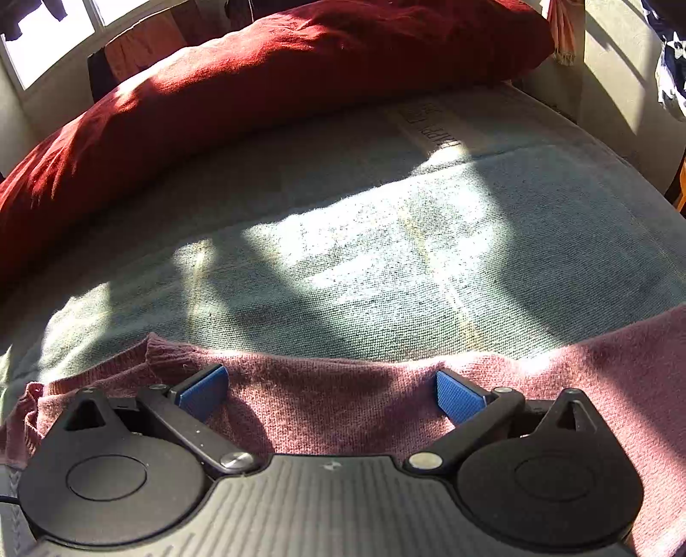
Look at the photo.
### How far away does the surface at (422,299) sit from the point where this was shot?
Approx. 6.8 inches

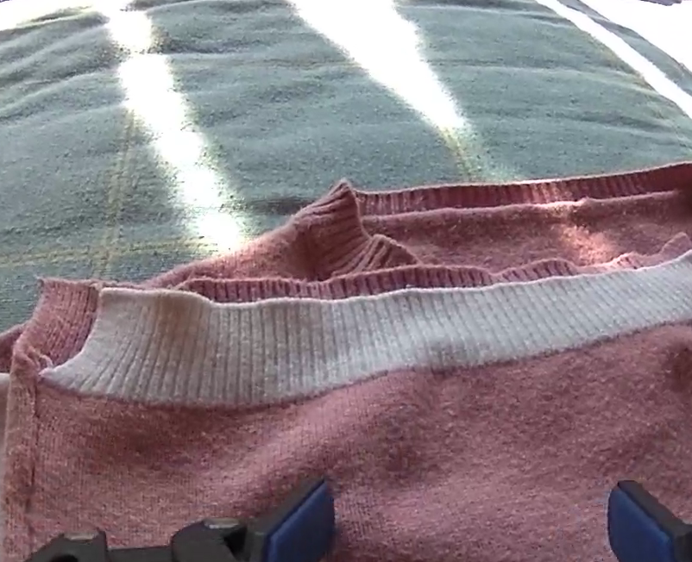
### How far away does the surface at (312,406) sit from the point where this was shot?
Approx. 7.3 inches

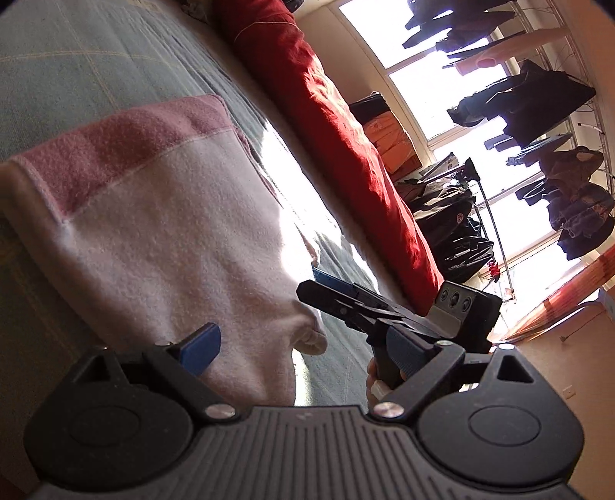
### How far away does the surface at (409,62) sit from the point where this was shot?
Approx. 73.1 inches

